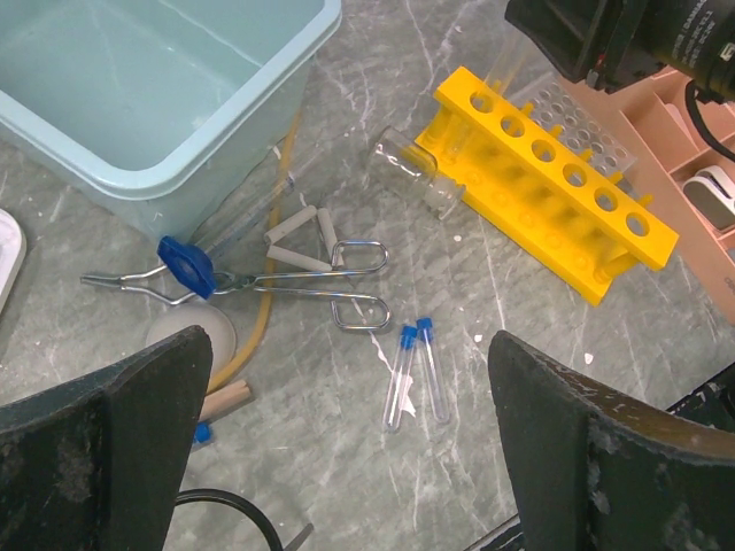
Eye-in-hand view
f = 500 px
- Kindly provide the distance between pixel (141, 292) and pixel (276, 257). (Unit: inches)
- 4.2 in.
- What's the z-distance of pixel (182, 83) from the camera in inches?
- 17.9 in.
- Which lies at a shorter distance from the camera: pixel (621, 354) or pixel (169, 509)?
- Pixel (169, 509).
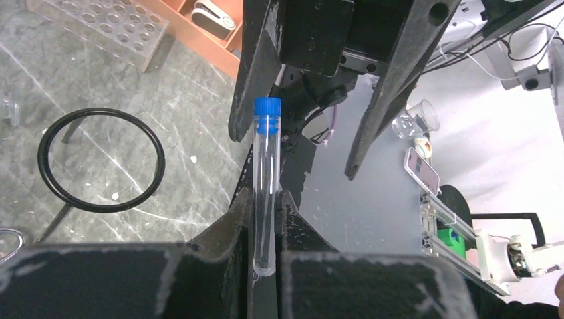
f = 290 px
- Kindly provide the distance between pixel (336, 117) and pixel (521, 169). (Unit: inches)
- 46.1 in.
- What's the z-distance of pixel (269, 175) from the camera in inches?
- 5.2 in.
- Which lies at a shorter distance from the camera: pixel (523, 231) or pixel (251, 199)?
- Pixel (251, 199).
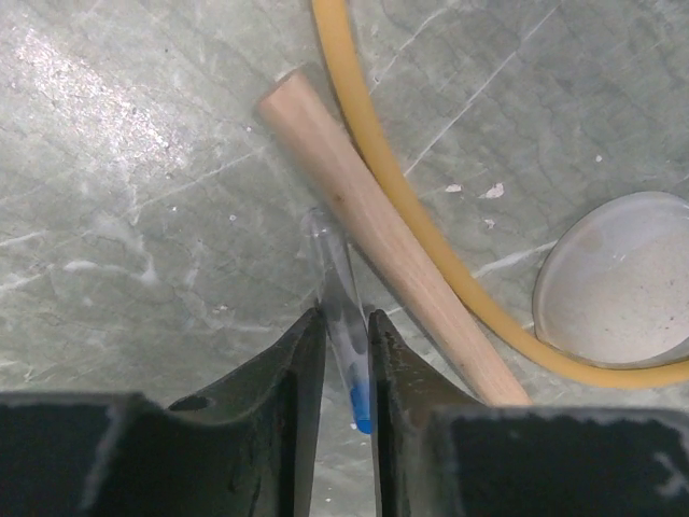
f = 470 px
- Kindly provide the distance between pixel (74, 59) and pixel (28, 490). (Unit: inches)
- 4.3 in.
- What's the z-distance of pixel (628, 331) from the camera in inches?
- 5.7 in.
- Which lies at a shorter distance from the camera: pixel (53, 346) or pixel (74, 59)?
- Pixel (74, 59).
